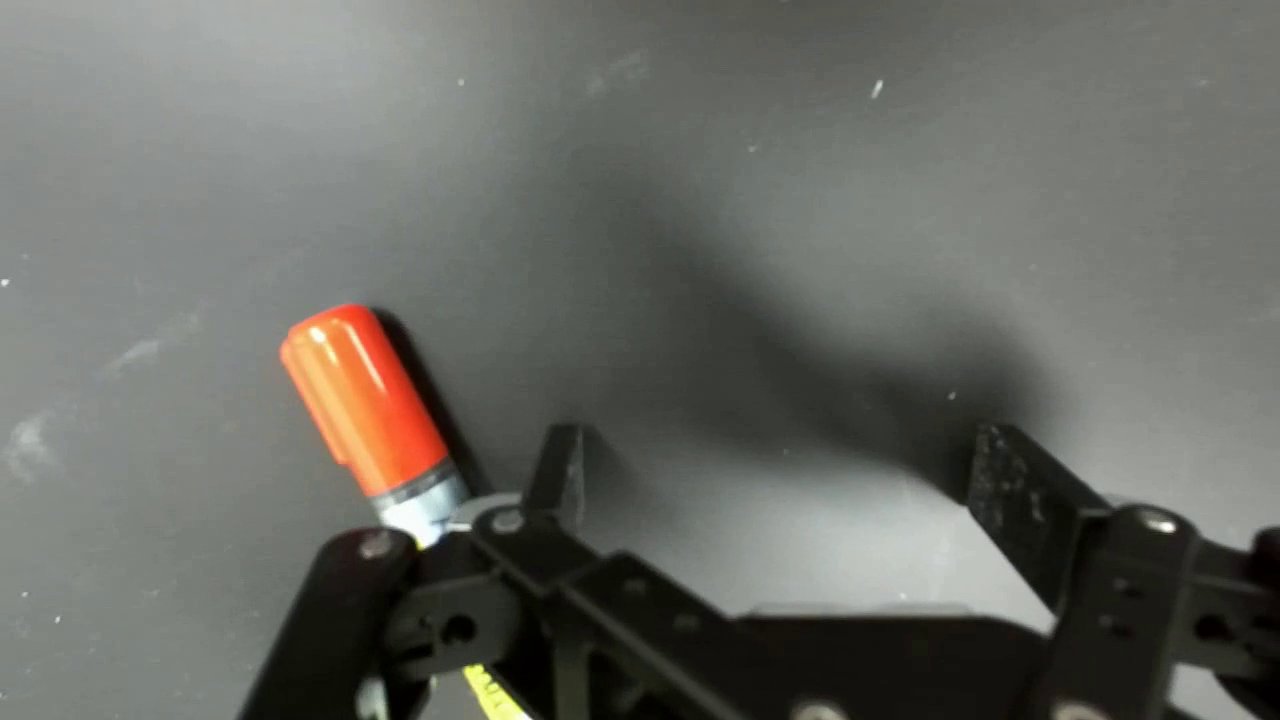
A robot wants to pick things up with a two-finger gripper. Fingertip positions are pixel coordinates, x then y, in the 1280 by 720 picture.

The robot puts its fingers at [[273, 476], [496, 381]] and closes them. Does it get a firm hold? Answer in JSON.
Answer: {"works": true}

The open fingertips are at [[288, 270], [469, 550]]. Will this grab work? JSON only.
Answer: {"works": true}

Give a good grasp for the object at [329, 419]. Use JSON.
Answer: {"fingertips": [[289, 461], [466, 374]]}

